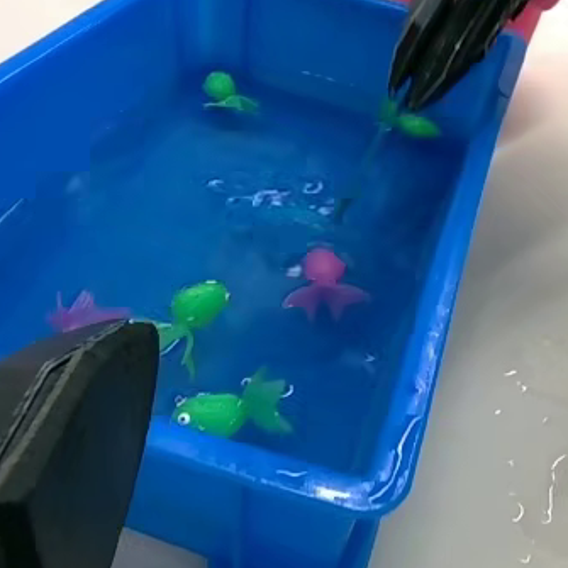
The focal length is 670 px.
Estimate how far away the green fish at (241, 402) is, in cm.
22.8
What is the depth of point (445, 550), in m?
0.218
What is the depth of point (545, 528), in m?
0.230
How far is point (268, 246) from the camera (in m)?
0.294
